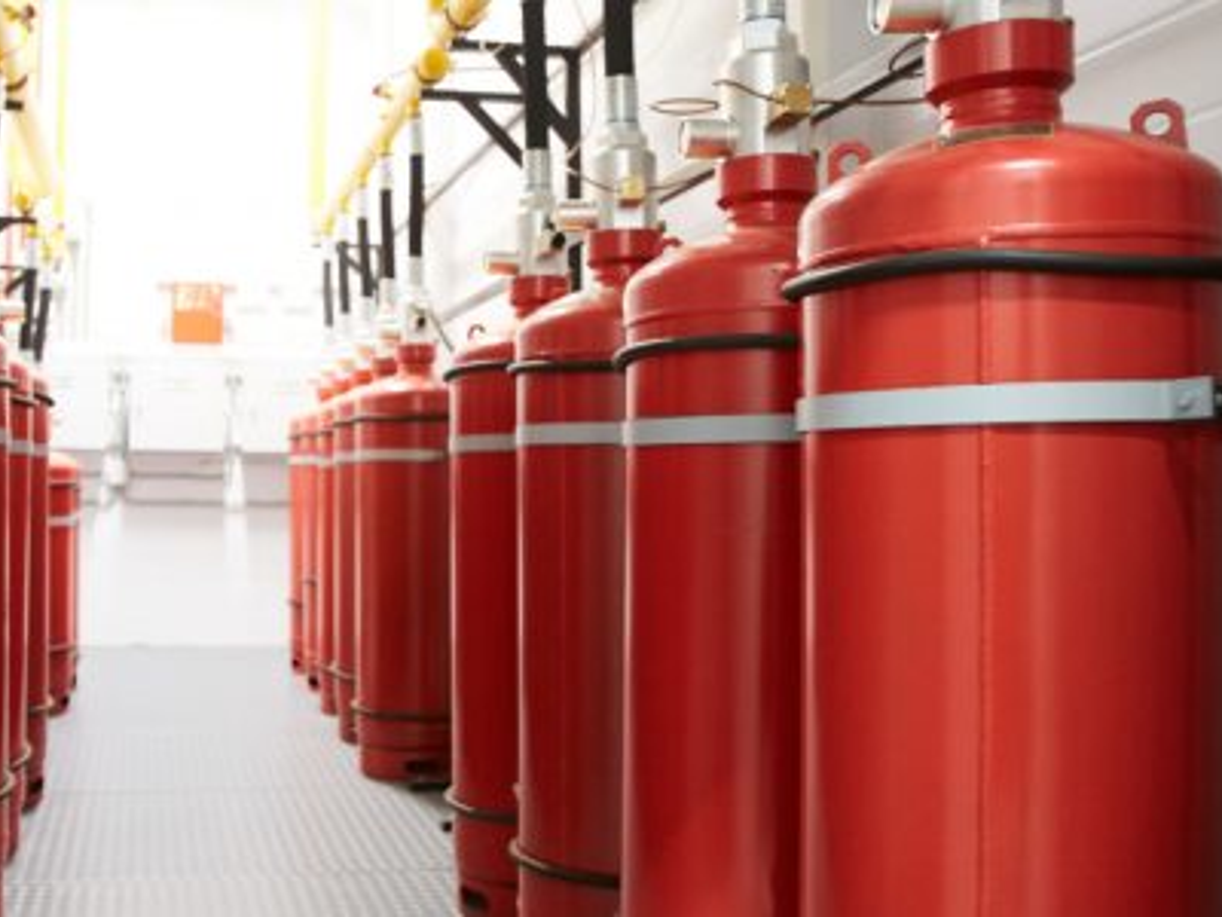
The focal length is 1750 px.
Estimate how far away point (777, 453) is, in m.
3.074
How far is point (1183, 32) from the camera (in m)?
3.105
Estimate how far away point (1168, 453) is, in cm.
248.3
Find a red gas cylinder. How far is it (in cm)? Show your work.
Location: (19, 588)
Edge pixels: (13, 851), (19, 362)
Size in pixels = √((19 - 13)² + (851 - 362)²) = 489 px
Real size ≈ 134.6 cm
Distance from the camera = focal length × real size / size in pixels = 1750 × 134.6 / 489 = 481.7 cm
